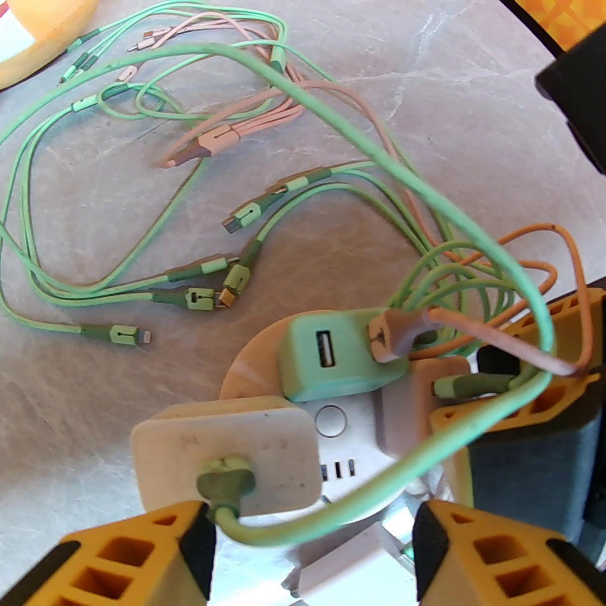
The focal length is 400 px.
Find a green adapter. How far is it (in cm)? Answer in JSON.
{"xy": [336, 355], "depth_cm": 12.8}
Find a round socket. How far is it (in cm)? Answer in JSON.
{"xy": [336, 423], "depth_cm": 16.9}
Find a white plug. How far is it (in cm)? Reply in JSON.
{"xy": [226, 450], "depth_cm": 10.5}
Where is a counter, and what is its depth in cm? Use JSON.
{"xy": [45, 385], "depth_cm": 17.5}
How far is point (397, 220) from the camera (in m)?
0.225
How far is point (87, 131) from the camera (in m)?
0.207
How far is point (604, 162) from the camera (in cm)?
6.1
